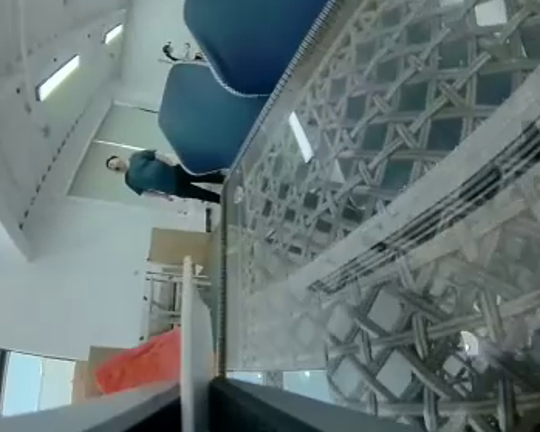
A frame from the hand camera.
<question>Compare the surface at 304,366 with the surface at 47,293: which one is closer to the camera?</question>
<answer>the surface at 304,366</answer>
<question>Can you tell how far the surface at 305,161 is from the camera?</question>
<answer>273 millimetres</answer>
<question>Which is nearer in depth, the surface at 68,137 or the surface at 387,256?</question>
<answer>the surface at 387,256</answer>
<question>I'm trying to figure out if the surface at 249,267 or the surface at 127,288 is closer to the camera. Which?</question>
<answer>the surface at 249,267</answer>
